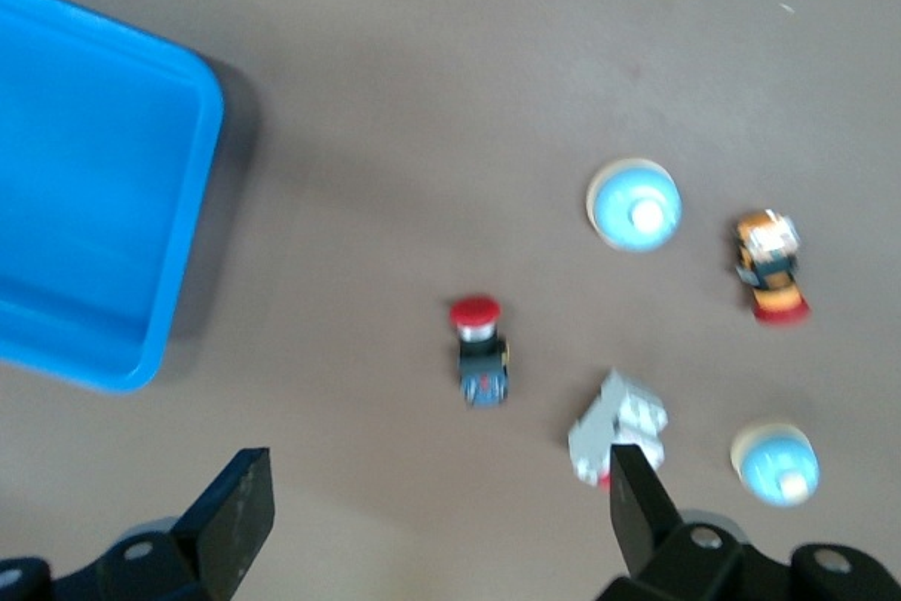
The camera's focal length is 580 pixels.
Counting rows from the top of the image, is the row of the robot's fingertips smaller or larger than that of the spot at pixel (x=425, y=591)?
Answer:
smaller
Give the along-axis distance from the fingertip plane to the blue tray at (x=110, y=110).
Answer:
248 mm
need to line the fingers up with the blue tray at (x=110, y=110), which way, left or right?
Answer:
left
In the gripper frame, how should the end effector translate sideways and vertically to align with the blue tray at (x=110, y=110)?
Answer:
241 mm to the left, then 127 mm up
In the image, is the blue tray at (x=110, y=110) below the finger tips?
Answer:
no
